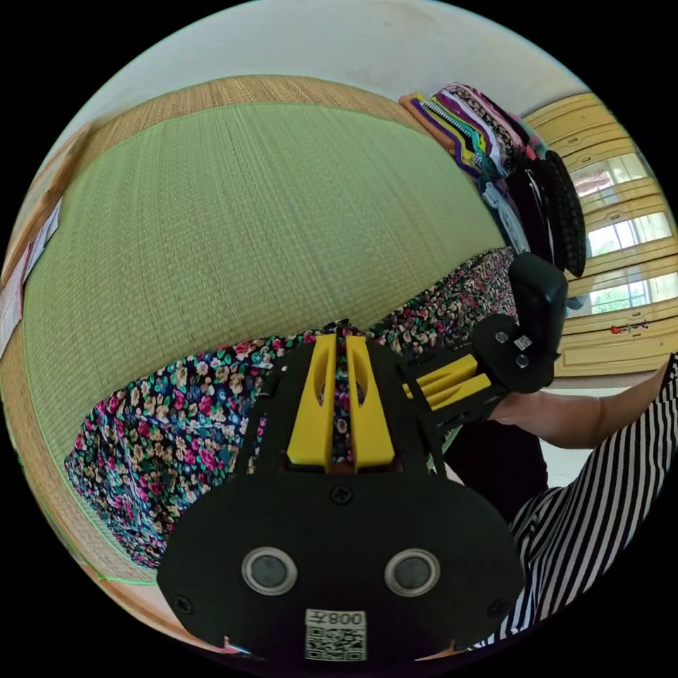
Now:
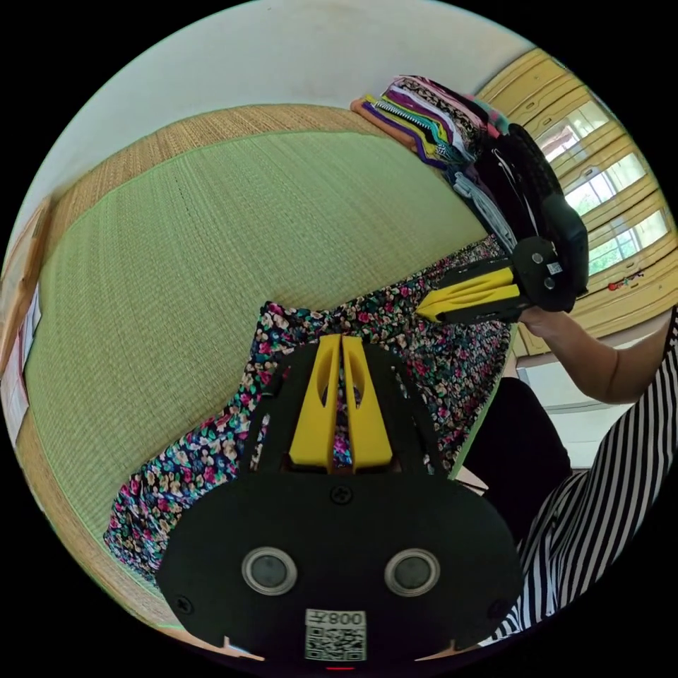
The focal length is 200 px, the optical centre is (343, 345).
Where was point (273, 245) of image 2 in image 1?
[310, 196]
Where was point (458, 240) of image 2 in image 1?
[479, 243]
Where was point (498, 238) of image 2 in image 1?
[515, 251]
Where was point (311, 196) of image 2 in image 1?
[352, 166]
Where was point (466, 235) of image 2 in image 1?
[487, 241]
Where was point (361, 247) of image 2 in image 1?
[389, 220]
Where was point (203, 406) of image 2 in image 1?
[210, 324]
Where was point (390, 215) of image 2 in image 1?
[420, 201]
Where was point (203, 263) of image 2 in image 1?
[241, 196]
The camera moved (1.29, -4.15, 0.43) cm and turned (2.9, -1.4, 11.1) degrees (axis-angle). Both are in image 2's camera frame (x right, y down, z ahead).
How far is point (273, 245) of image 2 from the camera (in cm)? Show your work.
Match in image 1: (310, 196)
Lens distortion: too large to triangulate
Depth ≈ 19.8 cm
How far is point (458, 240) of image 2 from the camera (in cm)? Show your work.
Match in image 1: (479, 243)
Lens distortion: too large to triangulate
Depth ≈ 35.2 cm
